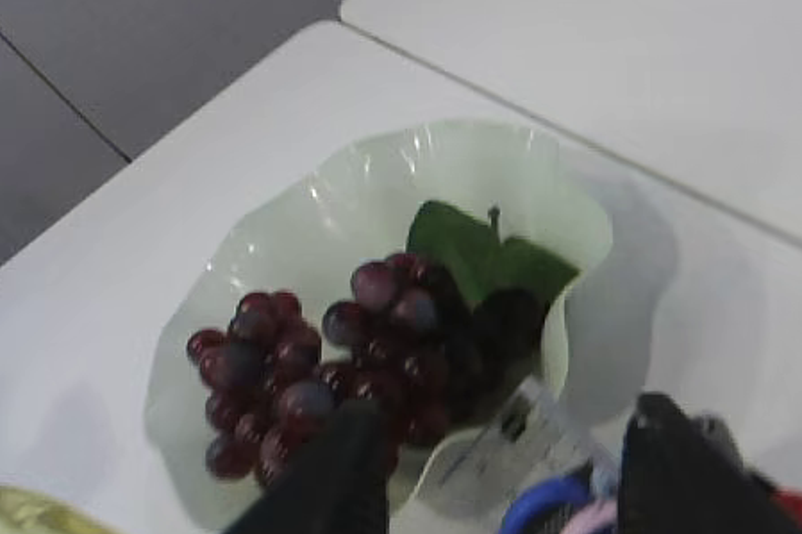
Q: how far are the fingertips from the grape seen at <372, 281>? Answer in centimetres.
20.7 centimetres
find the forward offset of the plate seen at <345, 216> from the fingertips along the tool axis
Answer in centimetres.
32.6 centimetres
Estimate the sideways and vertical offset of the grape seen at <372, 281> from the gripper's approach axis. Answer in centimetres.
left 4.3 centimetres, down 7.4 centimetres
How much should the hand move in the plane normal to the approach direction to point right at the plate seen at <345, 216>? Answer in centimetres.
left 7.4 centimetres, down 10.7 centimetres
